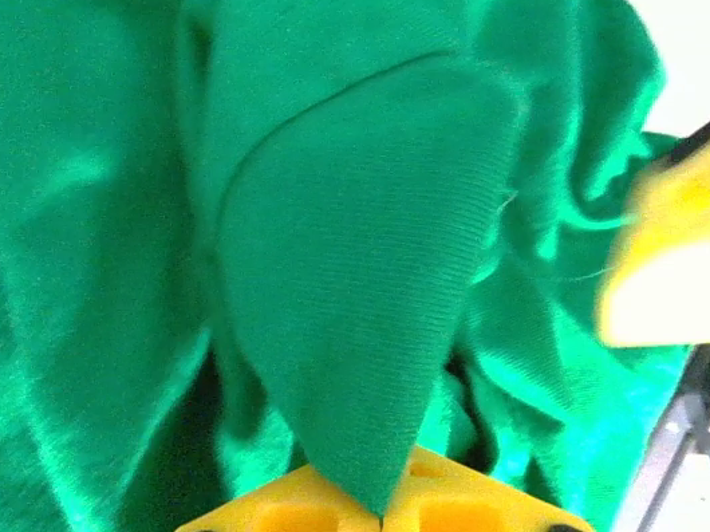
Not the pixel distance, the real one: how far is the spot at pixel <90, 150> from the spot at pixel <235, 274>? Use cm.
Around 3.7 centimetres.
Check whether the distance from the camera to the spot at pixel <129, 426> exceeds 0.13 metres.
No
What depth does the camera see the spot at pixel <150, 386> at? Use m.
Its depth is about 0.092 metres.
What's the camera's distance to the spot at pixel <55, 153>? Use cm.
9.2 centimetres or so.
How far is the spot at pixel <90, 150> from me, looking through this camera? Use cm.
About 9.5 centimetres from the camera.
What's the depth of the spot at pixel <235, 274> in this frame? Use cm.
The camera is 8.3 centimetres from the spot at pixel <235, 274>.
